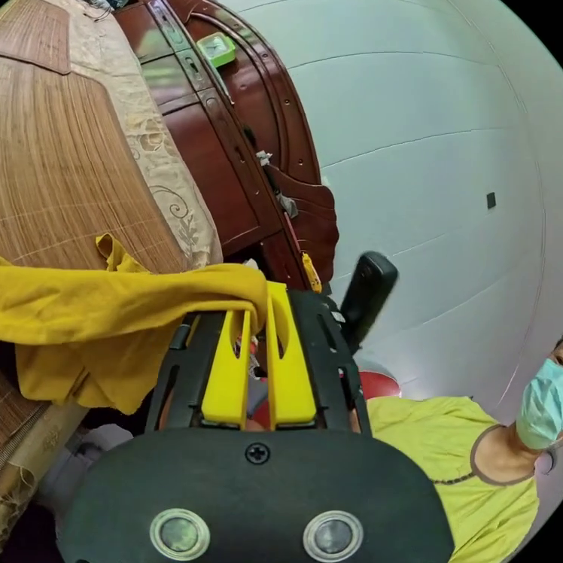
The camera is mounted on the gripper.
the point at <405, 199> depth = 1.3 m
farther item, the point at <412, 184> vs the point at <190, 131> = the point at <412, 184>
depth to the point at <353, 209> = 1.3 m
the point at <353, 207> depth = 1.3 m
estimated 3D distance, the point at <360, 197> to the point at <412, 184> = 0.4 m
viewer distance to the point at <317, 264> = 1.4 m
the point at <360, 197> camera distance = 1.3 m
